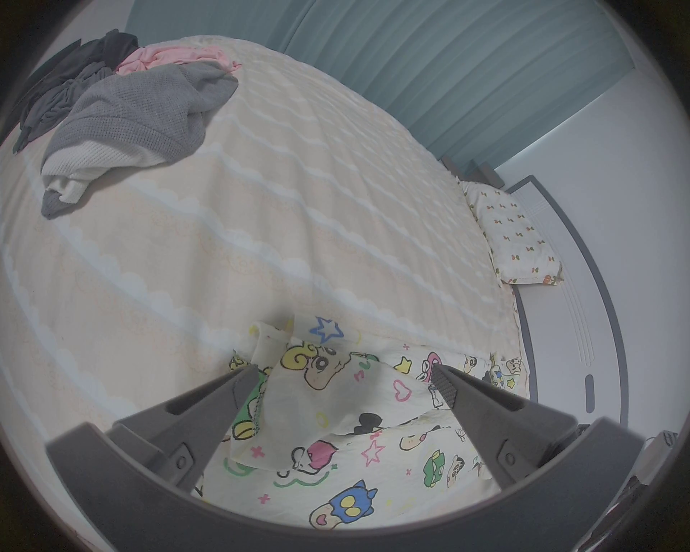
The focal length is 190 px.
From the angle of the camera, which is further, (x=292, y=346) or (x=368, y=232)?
(x=368, y=232)

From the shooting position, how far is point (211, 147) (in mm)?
155

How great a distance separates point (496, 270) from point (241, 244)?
848mm

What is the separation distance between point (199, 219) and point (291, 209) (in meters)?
0.089

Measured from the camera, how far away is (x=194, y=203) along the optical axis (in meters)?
0.128

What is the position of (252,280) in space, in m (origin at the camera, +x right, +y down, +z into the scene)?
(-0.071, 0.003, 0.137)

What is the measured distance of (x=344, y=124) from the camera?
38.5cm

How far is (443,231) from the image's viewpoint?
1.335ft

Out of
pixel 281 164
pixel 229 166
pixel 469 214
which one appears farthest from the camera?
pixel 469 214

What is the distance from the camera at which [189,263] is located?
112 millimetres

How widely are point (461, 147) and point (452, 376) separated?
1.679m

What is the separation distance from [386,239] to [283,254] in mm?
153

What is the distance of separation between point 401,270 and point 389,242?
0.141 feet

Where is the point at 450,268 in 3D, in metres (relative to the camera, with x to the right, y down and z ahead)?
(0.216, -0.015, 0.347)

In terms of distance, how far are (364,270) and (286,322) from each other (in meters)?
0.108

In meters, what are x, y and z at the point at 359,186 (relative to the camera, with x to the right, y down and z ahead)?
(0.024, -0.141, 0.275)

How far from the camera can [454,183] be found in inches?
33.91

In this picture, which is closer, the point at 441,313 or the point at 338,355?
the point at 338,355

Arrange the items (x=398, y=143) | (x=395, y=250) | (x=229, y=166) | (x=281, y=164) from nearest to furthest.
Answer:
(x=229, y=166)
(x=281, y=164)
(x=395, y=250)
(x=398, y=143)

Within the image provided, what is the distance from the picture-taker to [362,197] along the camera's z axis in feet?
0.871

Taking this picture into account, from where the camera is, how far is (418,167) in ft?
1.796

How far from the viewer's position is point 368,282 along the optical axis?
0.670 feet

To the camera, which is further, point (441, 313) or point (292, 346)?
point (441, 313)
